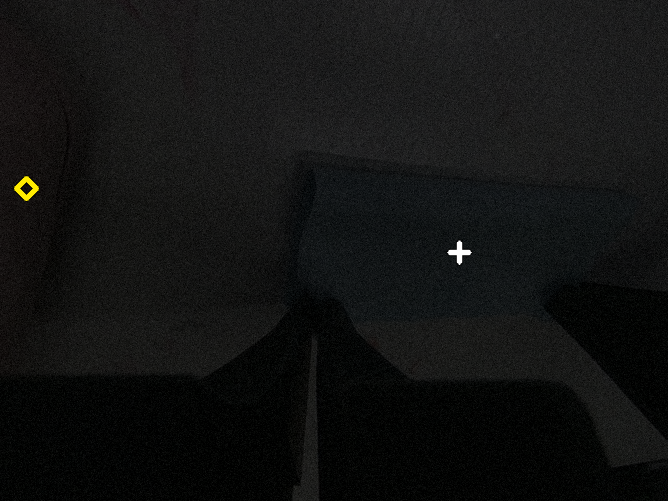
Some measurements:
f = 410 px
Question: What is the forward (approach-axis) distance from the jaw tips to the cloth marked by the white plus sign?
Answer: 0.9 inches

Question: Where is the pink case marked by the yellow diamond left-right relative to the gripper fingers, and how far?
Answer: left by 2.2 inches

